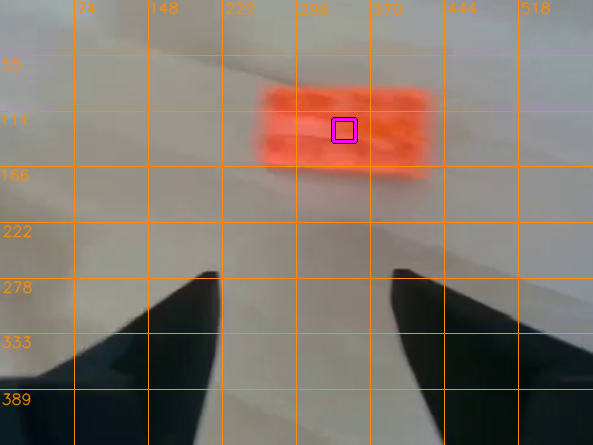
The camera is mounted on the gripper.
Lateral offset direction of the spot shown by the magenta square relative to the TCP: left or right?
right
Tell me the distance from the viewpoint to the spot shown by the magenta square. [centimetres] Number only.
15.4
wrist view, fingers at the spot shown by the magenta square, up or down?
up
